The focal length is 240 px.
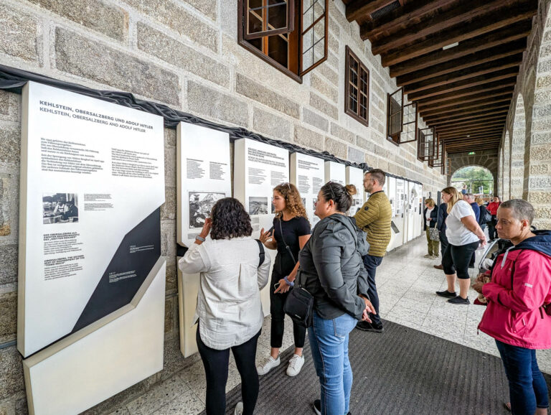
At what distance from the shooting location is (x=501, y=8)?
3816mm

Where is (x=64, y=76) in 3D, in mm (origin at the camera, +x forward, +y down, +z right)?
(1304, -718, -1158)

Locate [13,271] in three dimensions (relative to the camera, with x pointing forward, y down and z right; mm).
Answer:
(1183, 319, -1304)

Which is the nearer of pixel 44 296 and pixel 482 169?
pixel 44 296

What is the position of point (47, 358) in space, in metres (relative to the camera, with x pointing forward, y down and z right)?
(1.17, 0.74, -1.12)

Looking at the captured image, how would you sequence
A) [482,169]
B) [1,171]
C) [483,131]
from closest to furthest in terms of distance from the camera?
[1,171] < [483,131] < [482,169]

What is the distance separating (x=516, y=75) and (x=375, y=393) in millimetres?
7629

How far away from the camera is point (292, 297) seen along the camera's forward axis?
4.02 ft

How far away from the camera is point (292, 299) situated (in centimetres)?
122

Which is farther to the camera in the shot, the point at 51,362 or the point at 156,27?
the point at 156,27

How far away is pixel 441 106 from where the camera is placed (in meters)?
7.30

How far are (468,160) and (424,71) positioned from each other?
532 inches

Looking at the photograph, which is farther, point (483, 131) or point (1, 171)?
point (483, 131)

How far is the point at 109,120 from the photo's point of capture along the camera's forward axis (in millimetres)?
1400

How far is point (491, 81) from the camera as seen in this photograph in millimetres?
5863

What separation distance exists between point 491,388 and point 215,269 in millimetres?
2088

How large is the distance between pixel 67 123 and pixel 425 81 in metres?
7.52

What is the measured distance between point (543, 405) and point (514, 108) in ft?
24.0

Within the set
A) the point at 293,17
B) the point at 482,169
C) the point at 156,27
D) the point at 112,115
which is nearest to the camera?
the point at 112,115

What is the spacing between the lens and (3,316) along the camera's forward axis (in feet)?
3.82

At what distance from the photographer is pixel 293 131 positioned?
286 centimetres

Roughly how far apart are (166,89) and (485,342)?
3449 mm

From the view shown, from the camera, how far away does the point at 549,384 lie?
167cm
